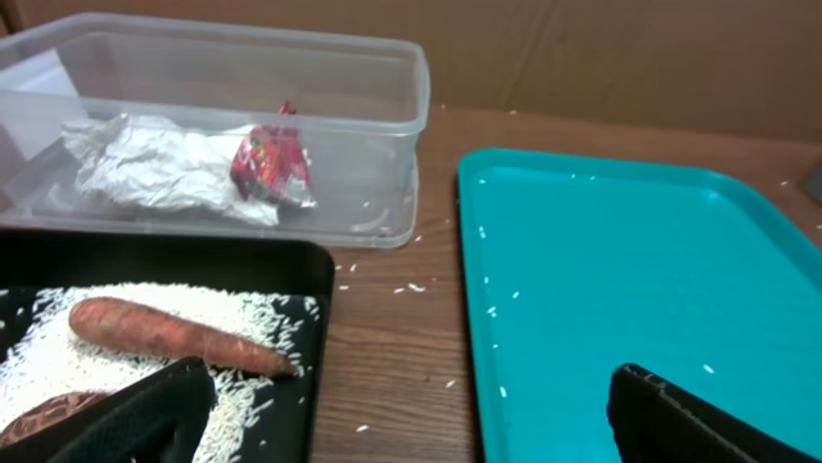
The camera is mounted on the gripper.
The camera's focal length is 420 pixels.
> which way to nudge the arm for the teal tray at column 640, row 265, left or right
Right
> Depth reading at the carrot at column 121, row 326?
Around 8.6 inches
> Could you work out how far sideways the hand has to go to line up with the carrot at column 121, row 326?
6.1 inches to the left
> Still short of the teal tray at column 640, row 265 after the jaws advance 11 inches straight ahead?
No
